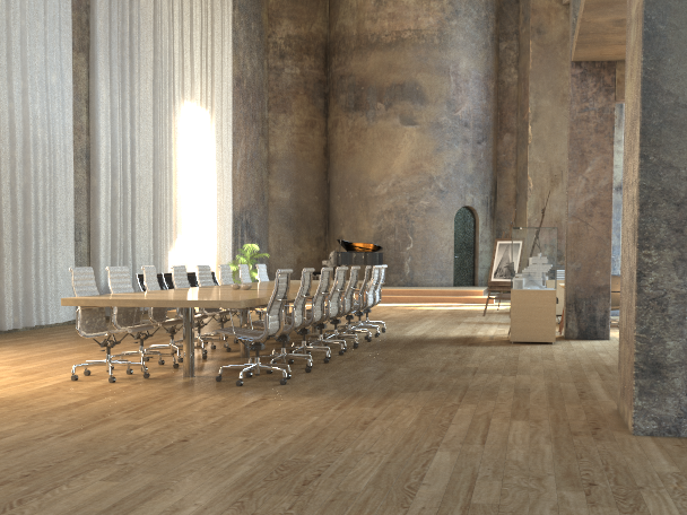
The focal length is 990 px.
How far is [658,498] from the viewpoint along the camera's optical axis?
15.0 ft

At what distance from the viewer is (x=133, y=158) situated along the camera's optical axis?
61.2 ft

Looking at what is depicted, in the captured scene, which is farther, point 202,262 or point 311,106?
point 311,106

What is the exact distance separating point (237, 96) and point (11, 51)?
1163 centimetres

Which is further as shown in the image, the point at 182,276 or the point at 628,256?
the point at 182,276

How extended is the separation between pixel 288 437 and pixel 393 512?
1.91m

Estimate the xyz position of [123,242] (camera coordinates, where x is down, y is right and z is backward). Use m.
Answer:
(-0.26, -3.99, -18.24)

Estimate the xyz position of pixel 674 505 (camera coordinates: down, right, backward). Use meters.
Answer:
(1.14, 1.51, -4.44)

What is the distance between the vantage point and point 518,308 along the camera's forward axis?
13060mm

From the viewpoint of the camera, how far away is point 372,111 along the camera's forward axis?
28117 millimetres

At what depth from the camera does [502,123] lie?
29222mm

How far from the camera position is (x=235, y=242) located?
84.0 feet

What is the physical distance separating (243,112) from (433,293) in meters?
6.84

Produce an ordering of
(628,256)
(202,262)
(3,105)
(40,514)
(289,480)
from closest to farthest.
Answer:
(40,514)
(289,480)
(628,256)
(3,105)
(202,262)

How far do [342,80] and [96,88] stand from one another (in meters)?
12.6

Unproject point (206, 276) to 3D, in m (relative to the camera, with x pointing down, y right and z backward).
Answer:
(0.25, -1.75, -12.73)

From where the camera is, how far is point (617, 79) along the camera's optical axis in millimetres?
13724

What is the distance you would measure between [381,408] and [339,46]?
75.0 ft

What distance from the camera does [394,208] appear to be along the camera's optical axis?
2784cm

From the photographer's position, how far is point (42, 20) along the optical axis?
1531cm

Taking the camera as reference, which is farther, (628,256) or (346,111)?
(346,111)

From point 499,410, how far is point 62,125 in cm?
1081

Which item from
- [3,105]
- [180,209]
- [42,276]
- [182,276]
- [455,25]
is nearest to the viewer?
[182,276]
